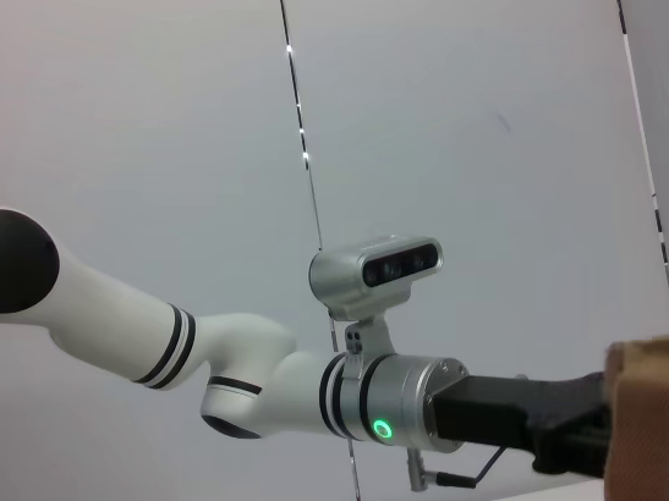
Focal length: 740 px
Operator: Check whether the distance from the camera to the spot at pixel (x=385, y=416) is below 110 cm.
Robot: Yep.
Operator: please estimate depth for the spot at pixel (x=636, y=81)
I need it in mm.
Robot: That's 905 mm.
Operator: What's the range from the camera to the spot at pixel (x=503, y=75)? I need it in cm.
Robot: About 88.3 cm.
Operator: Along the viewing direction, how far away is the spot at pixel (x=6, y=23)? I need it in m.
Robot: About 0.815 m from the camera.
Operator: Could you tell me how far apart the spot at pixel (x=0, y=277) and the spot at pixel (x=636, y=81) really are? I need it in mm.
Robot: ~761 mm
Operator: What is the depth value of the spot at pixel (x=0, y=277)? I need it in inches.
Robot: Around 17.8 in.
